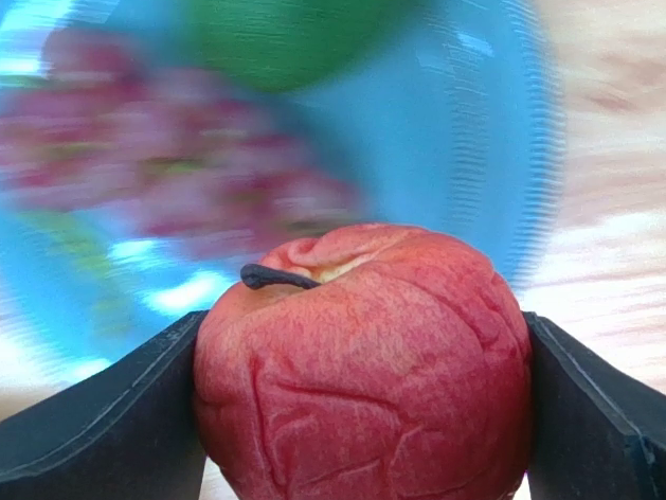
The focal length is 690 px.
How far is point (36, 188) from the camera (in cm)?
24.2
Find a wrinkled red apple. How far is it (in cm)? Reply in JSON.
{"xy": [364, 357], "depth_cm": 10.8}
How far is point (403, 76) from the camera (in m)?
0.255
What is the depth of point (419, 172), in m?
0.257
